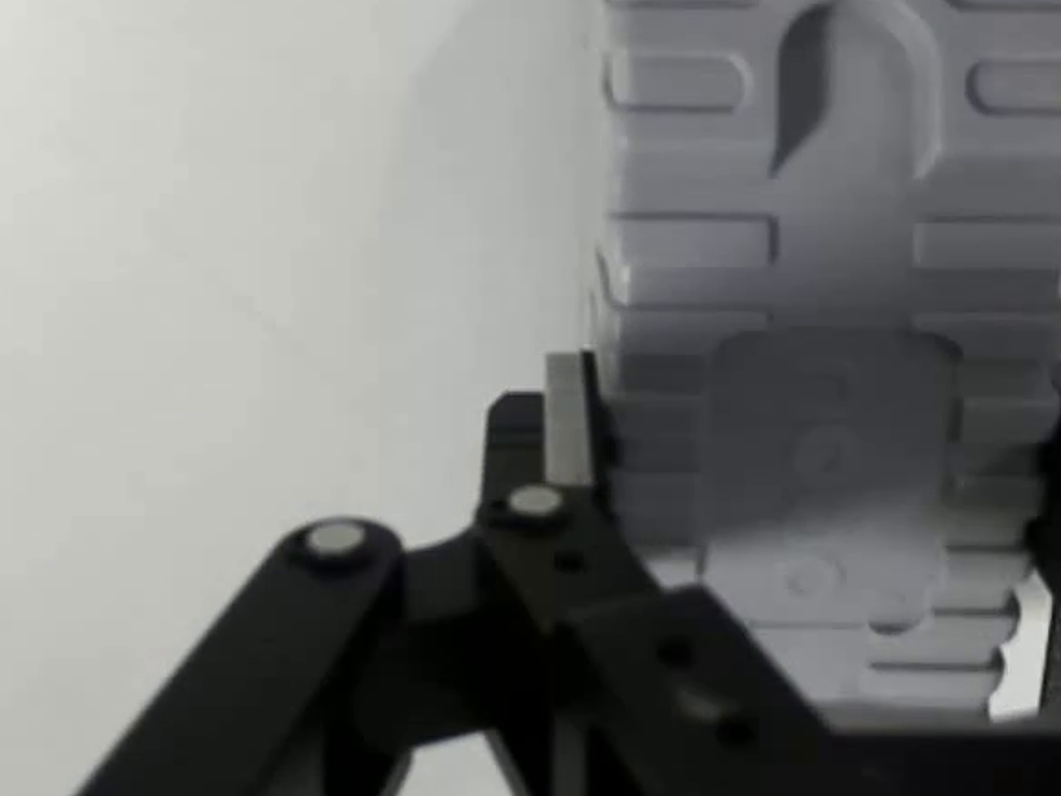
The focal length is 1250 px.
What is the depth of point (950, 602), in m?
0.158
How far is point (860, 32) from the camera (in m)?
0.141
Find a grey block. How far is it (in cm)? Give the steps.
Pixel: (847, 28)
Edges: (595, 288), (1060, 291)
Size in the image = sqrt((1060 - 595)^2 + (291 - 288)^2) = 465 px
Actual size ≈ 5.4 cm
Distance = focal length * actual size / size in the image = 1250 * 5.4 / 465 = 14.5 cm
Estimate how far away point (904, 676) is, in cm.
16.1
